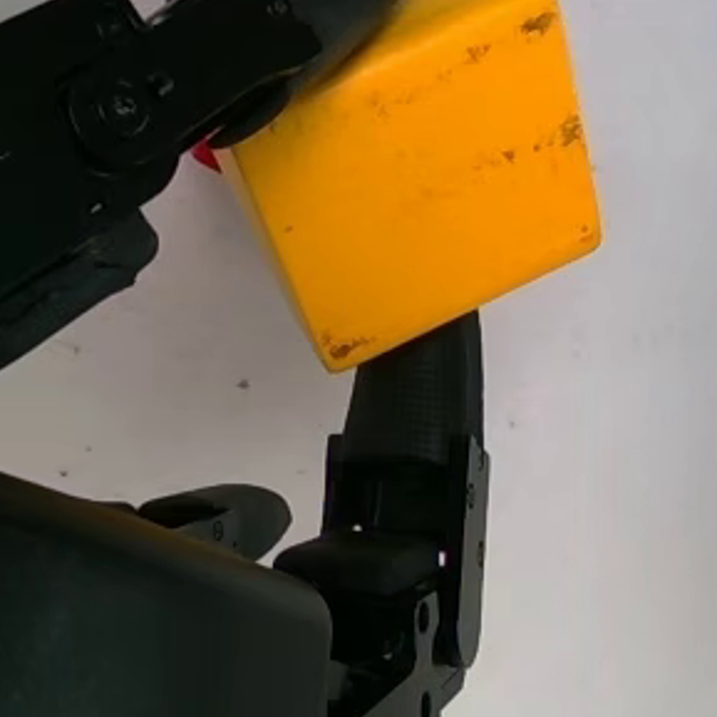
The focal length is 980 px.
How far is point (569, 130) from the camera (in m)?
0.145
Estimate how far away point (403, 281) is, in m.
0.145
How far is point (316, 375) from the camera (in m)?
0.272
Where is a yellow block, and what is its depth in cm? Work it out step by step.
Pixel: (418, 187)
Opposite edges: (251, 217), (567, 61)
Span in the image = √((567 - 251)² + (217 - 61)²) = 352 px
True span ≈ 5.1 cm
Distance from the camera = focal length × true span / span in the image = 980 × 5.1 / 352 = 14.2 cm
